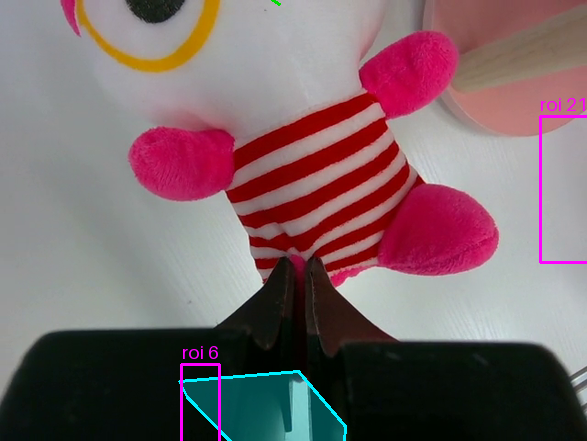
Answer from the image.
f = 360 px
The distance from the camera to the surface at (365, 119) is 132 millimeters.
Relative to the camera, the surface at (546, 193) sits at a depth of 351 millimeters.
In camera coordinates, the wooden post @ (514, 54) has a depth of 218 millimeters.
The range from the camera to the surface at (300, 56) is 117 millimeters.
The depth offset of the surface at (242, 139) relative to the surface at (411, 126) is -186 millimeters.
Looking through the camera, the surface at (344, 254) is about 145 millimeters away.
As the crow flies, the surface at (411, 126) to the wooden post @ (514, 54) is 105 millimeters.
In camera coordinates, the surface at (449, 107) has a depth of 305 millimeters.
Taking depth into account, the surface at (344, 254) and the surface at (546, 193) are 309 millimeters apart.
